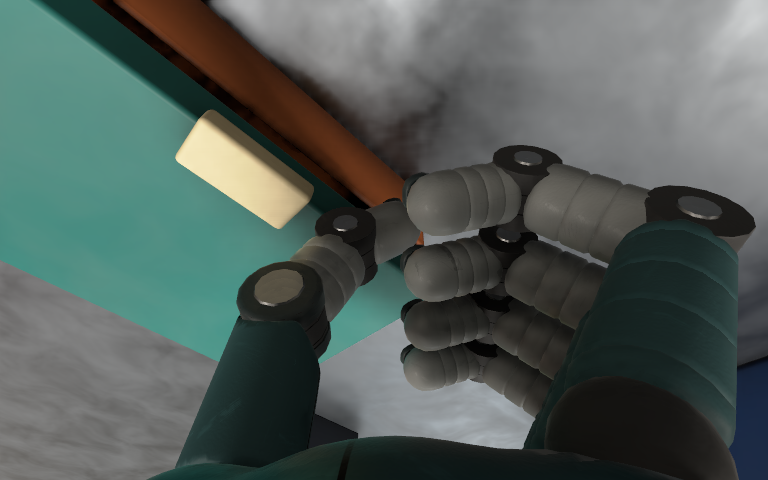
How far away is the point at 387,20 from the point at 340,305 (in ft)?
0.425

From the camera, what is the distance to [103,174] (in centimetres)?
13.4

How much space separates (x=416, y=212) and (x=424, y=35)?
0.121 m

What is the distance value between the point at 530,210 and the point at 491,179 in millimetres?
12

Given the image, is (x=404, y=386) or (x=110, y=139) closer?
(x=110, y=139)

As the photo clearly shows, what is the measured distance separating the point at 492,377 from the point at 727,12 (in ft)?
0.601

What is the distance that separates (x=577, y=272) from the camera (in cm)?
9.2

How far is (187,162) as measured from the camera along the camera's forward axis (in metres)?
0.117

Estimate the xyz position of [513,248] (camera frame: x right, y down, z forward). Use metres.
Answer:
(0.034, 0.002, 0.100)

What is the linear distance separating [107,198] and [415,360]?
0.419 ft

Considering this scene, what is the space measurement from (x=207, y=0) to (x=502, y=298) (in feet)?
0.570

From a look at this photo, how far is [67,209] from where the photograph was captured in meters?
0.146

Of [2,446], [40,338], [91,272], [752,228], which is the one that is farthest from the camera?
[2,446]

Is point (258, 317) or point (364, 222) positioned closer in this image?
point (258, 317)

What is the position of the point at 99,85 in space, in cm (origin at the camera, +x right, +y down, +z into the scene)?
(-8.5, -4.6, 11.2)

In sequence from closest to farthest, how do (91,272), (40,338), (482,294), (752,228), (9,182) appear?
(752,228) → (482,294) → (9,182) → (91,272) → (40,338)

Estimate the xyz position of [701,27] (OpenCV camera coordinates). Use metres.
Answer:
(0.138, -0.092, 0.164)

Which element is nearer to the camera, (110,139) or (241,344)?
(241,344)

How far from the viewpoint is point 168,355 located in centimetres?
33.7

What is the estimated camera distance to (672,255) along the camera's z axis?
60mm

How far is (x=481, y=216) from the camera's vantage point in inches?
3.38

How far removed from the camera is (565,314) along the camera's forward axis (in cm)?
9.3

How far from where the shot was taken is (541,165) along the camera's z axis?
0.286 ft
